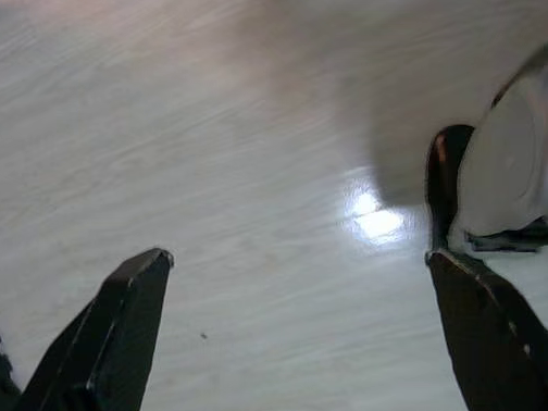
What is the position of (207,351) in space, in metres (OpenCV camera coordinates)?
(-0.100, 0.218, 0.667)

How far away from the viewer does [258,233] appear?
60.3 cm

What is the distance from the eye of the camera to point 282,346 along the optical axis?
2.116 feet

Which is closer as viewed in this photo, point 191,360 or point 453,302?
point 453,302

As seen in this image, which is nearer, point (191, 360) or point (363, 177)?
point (363, 177)

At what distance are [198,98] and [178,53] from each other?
0.197 ft

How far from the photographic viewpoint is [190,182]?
59.5 centimetres

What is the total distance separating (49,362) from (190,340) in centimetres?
62.9

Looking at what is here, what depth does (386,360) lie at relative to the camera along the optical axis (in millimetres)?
610

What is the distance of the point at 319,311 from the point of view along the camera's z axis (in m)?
0.62

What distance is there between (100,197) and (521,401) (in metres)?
0.62

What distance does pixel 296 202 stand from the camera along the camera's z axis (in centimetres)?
58.0

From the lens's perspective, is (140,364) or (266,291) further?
(266,291)

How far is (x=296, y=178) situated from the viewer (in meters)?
0.57

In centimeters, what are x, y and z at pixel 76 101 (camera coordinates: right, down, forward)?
(-26.7, -14.0, 58.7)

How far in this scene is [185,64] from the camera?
55.2 cm

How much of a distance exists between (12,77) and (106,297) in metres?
0.64

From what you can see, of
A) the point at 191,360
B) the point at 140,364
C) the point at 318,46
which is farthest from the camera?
the point at 191,360

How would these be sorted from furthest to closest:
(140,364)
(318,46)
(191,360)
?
1. (191,360)
2. (318,46)
3. (140,364)

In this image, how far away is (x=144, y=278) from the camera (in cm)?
8.9

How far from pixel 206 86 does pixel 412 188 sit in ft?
0.95

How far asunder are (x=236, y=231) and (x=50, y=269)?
30.8 centimetres

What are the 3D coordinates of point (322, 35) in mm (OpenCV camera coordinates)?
(57, -202, 517)
